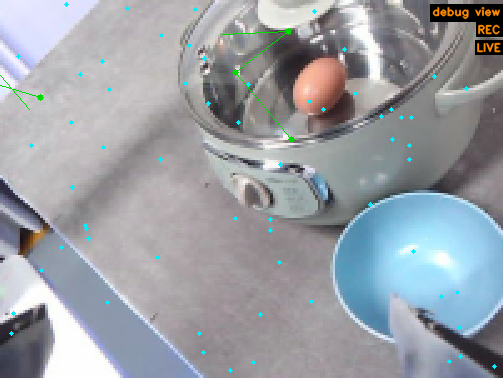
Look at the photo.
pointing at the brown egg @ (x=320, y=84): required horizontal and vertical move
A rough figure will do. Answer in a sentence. 83 millimetres right and 26 millimetres up should do it.
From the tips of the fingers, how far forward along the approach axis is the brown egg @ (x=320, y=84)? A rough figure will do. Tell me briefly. Roughly 337 millimetres.
